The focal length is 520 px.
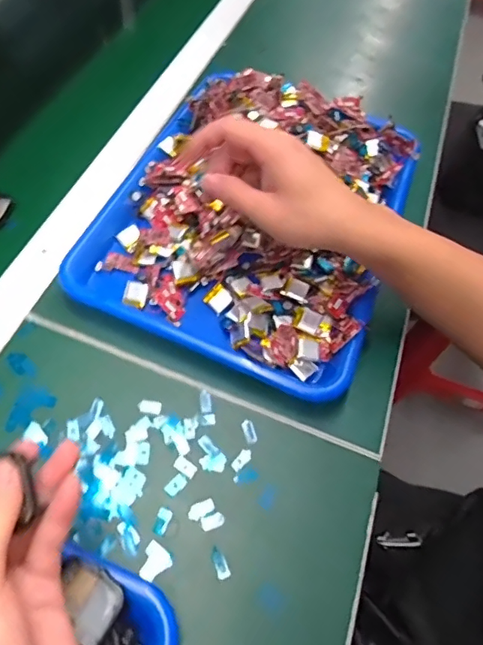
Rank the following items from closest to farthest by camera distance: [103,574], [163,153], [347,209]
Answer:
[103,574] < [347,209] < [163,153]

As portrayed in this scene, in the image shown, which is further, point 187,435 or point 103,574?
point 187,435

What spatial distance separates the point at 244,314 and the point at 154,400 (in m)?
0.099

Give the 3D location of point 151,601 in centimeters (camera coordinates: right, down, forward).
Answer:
(-5.3, 15.7, 32.3)

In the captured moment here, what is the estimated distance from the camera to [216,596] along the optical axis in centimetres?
35.1

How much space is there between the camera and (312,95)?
1.714 ft

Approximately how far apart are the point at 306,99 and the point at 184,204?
189mm

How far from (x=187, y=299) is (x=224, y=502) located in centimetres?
15.9

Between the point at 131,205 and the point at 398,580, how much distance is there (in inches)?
14.75

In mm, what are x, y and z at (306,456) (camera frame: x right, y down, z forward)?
(46, 94, 396)

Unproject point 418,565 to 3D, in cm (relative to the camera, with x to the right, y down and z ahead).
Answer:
(13.5, 18.2, 43.3)

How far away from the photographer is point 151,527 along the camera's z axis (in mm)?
363

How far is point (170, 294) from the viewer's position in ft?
1.429

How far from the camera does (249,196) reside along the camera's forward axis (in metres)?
0.360

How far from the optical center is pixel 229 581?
35.4 centimetres

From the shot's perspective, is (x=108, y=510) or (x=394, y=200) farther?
(x=394, y=200)

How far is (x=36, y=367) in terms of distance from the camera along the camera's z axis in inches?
15.91

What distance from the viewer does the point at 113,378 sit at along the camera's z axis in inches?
16.07

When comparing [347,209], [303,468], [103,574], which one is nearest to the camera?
[103,574]

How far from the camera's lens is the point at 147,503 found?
14.55 inches

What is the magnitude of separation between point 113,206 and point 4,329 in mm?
139

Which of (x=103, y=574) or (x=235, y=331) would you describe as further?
(x=235, y=331)

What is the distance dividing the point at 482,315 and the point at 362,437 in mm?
126
